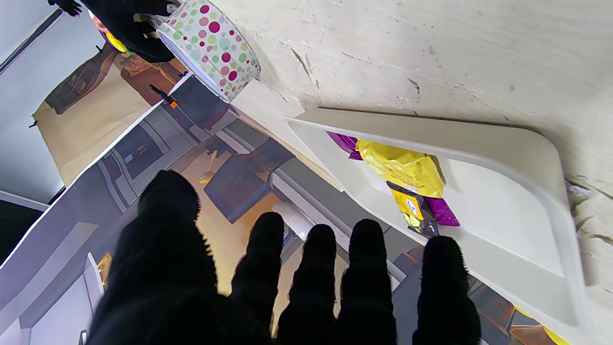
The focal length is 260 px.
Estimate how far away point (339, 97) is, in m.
0.278
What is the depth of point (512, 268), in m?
0.257
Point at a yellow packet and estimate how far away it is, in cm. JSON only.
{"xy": [405, 166], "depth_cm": 22.2}
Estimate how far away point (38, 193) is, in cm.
292.1
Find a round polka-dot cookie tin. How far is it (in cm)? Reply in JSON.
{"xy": [198, 34], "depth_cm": 32.3}
